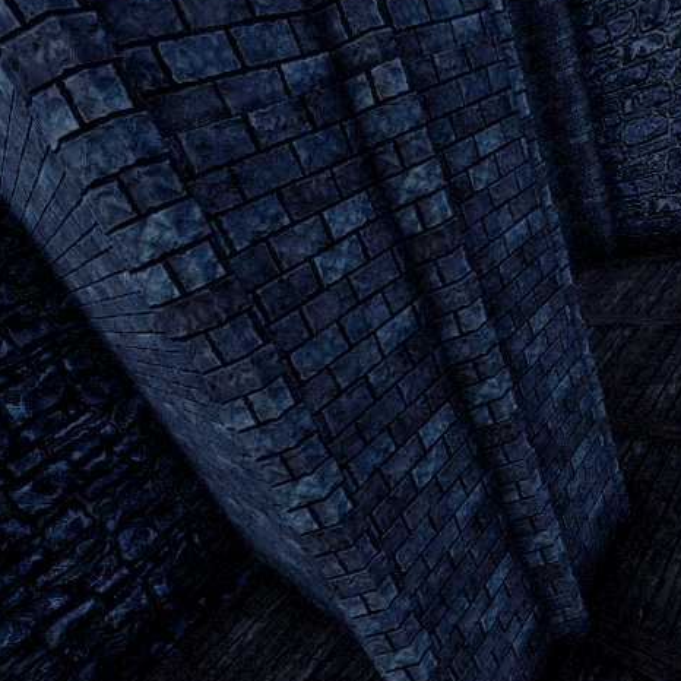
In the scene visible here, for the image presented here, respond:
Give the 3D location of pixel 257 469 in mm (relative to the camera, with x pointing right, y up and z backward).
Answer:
(-453, -727, -2634)

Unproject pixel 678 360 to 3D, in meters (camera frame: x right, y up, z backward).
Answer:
(5.34, -0.32, -7.01)

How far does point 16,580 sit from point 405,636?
16.7 feet

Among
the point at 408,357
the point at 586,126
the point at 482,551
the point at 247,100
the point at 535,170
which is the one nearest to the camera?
the point at 247,100

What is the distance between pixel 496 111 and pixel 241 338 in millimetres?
2627

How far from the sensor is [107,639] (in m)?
6.27

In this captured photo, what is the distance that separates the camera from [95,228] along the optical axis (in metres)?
3.73

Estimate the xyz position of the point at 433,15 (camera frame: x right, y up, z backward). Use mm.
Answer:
(613, 2110, -3063)

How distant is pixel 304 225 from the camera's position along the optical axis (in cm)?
250

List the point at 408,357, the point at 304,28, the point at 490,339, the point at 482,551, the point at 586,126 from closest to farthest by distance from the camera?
1. the point at 304,28
2. the point at 408,357
3. the point at 490,339
4. the point at 482,551
5. the point at 586,126

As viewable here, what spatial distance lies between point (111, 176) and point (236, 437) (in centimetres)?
139

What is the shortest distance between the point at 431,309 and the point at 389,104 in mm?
1235

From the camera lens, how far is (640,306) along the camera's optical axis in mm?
8921

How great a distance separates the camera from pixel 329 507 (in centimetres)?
261

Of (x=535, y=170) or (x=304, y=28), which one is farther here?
(x=535, y=170)

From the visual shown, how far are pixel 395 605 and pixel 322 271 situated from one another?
7.07ft

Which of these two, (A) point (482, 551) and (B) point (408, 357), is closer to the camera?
(B) point (408, 357)

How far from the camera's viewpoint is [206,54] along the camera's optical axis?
2.20 m

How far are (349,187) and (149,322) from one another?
2298mm

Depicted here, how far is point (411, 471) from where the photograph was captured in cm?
300

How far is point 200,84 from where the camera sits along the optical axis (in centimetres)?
219

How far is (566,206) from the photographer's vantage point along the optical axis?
1175cm

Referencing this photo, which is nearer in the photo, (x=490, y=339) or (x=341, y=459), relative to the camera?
(x=341, y=459)
